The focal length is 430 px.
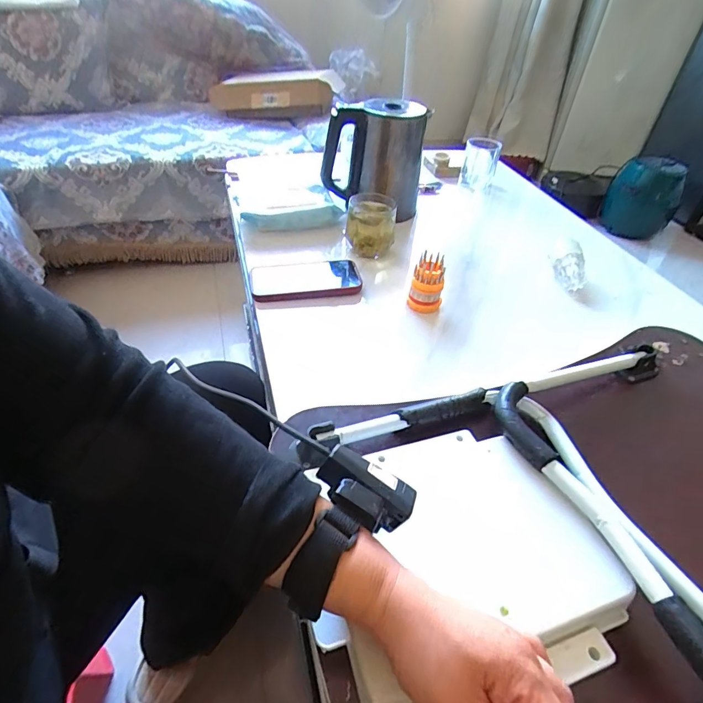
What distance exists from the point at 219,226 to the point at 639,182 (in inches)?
66.98

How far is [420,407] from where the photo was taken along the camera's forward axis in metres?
0.448

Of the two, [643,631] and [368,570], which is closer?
[368,570]

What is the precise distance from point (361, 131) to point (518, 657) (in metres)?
0.768

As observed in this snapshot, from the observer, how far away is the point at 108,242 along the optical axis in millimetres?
1383

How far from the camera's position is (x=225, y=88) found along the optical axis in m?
1.662

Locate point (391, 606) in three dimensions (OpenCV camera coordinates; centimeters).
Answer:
(2.3, 14.6, 24.9)

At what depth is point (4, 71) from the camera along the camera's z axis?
1.455 m

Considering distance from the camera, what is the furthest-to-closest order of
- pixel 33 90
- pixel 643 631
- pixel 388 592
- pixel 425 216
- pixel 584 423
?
1. pixel 33 90
2. pixel 425 216
3. pixel 584 423
4. pixel 643 631
5. pixel 388 592

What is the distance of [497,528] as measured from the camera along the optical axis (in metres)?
0.407

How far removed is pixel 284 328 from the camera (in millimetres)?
639

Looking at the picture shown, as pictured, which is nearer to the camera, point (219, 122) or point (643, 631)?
point (643, 631)

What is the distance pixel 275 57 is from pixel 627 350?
1906 millimetres

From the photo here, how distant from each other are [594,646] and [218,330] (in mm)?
1206

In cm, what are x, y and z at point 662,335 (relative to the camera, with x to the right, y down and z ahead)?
(43.3, -2.3, 60.5)

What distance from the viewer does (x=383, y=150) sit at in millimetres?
779

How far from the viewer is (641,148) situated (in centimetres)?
193.9

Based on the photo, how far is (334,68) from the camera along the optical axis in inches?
70.15

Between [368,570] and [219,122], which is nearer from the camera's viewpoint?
[368,570]

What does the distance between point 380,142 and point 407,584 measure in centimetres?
71.6

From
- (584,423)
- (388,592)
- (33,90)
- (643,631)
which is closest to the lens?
(388,592)

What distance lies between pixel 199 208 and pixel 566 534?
134.9cm

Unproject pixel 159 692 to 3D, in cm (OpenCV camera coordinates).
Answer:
(-27.7, 49.3, 62.8)
